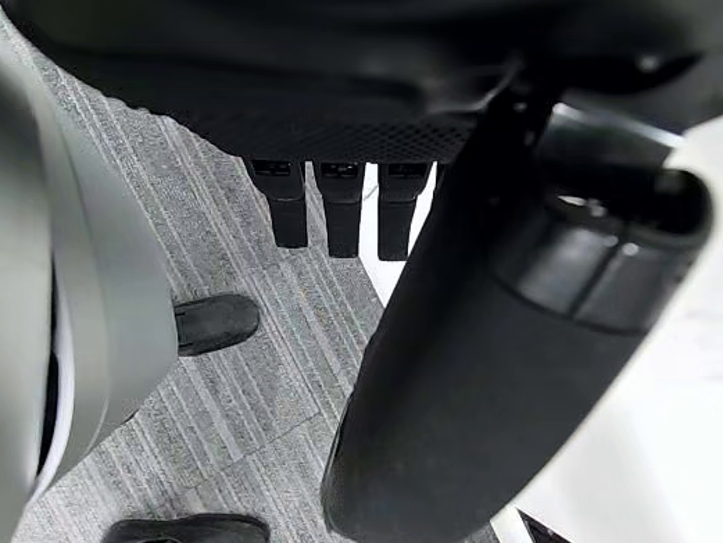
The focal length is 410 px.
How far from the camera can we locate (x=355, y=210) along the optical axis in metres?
0.156

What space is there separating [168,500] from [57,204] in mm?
524

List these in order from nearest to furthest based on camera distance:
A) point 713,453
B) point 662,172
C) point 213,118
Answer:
point 662,172 < point 213,118 < point 713,453

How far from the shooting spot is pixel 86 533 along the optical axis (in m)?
0.479

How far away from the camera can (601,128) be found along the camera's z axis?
43 mm

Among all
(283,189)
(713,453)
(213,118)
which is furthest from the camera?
(713,453)

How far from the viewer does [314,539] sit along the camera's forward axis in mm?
523

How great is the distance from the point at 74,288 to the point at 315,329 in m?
0.458

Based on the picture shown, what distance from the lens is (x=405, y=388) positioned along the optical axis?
5.0 centimetres

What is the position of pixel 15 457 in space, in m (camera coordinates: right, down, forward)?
(-0.074, 0.040, 0.088)

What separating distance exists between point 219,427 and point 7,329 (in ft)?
1.588

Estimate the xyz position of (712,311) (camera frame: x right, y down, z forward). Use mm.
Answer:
(157, 18, 184)

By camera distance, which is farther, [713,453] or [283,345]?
[283,345]

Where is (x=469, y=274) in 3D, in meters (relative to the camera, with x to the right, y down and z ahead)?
(0.011, 0.000, 0.042)

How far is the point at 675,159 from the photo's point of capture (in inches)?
6.75

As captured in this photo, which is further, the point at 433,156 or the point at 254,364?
the point at 254,364

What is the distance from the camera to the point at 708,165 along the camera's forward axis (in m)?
0.161

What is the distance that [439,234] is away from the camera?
46mm

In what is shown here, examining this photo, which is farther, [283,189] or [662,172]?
[283,189]

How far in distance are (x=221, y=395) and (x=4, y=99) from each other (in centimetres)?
49.0

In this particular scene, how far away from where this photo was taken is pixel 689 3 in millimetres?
41

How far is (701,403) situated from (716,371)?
0.083ft

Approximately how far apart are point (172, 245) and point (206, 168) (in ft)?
0.361
